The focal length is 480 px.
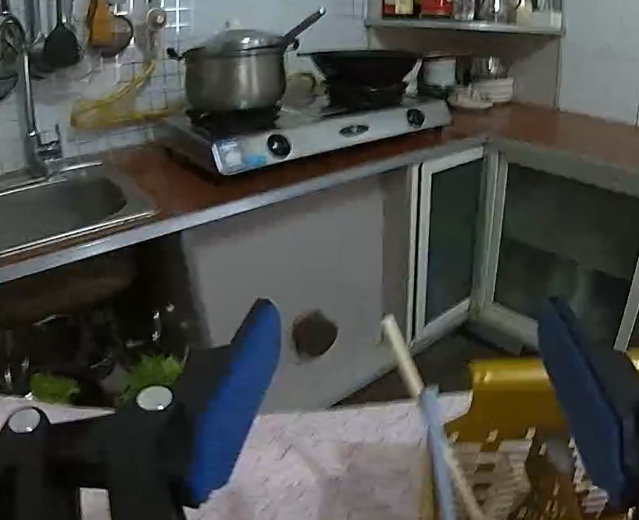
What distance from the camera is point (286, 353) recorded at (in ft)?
4.013

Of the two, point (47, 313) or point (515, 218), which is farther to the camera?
point (515, 218)

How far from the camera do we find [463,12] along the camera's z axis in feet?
4.822

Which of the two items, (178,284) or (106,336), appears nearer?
(178,284)

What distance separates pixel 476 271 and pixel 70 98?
1.325 metres

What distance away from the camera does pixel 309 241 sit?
3.732 feet

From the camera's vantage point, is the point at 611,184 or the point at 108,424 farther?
the point at 611,184

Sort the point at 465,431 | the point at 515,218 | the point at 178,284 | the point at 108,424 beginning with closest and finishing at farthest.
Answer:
the point at 108,424 < the point at 465,431 < the point at 178,284 < the point at 515,218

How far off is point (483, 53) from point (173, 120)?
131.0 cm

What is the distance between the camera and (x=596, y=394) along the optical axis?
7.8cm

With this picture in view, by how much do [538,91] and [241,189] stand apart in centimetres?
135.6

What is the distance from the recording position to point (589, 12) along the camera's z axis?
1.376m

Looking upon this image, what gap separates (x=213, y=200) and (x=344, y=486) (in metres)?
0.648

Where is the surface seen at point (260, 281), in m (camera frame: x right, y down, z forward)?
(-0.133, 0.049, 1.084)

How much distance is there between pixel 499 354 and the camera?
1.525 metres

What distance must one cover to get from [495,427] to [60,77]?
1.234m

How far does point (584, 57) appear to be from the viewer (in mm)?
1462

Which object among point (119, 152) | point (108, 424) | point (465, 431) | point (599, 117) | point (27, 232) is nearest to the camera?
point (108, 424)

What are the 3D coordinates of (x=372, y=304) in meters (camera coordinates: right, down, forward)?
(0.148, 0.128, 1.376)

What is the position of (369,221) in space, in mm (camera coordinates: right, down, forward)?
(131, -99, 1246)

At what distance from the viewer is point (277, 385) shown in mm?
1233

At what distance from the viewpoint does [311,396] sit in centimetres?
134.5

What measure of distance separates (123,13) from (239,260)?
0.727m
